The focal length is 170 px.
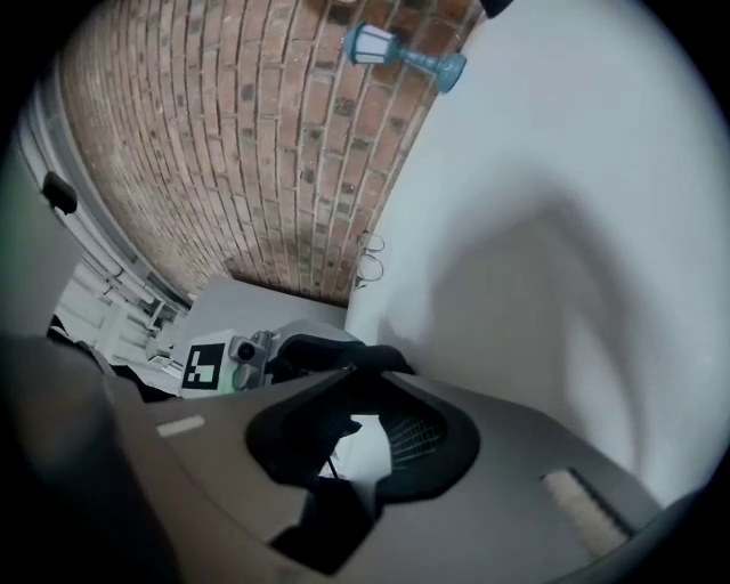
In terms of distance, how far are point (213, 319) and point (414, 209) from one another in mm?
953

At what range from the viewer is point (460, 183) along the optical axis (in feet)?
0.433

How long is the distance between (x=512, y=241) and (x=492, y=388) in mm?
76

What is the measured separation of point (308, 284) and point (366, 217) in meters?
0.527

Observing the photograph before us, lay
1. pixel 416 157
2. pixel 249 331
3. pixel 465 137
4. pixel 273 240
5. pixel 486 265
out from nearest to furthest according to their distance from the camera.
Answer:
pixel 486 265, pixel 465 137, pixel 416 157, pixel 273 240, pixel 249 331

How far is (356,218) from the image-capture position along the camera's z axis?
51.7 centimetres

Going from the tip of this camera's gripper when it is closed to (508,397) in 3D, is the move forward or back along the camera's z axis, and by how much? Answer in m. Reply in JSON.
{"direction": "back", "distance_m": 0.050}

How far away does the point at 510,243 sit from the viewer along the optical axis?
0.076 m

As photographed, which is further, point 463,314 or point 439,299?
point 439,299

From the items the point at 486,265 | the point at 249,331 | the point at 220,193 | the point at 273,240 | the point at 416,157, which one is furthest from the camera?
the point at 249,331

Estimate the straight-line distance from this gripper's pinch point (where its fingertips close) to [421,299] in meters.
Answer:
0.090

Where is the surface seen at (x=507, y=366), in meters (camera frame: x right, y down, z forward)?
(0.064, 0.037, 0.063)

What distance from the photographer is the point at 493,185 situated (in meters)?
0.092

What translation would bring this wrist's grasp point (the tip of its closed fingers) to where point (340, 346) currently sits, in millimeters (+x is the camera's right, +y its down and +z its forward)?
(-20, 3, 48)

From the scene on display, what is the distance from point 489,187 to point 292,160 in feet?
1.544

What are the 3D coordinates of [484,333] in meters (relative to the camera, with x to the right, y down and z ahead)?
(0.062, 0.026, 0.082)

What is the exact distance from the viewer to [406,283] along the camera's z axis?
0.207m

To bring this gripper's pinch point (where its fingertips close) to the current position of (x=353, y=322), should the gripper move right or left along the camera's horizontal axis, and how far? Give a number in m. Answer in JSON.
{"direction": "left", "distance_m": 0.043}

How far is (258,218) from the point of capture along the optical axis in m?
0.533

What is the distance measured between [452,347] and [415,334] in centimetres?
5.4

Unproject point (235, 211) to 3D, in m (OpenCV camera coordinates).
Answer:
(-0.487, -0.272, 0.506)

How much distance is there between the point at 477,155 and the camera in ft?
0.362

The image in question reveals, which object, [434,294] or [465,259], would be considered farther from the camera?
[434,294]

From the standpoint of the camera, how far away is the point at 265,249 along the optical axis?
2.200ft

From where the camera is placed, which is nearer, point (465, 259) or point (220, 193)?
point (465, 259)

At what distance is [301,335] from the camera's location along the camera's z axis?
0.558 ft

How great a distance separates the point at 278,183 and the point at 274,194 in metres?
0.048
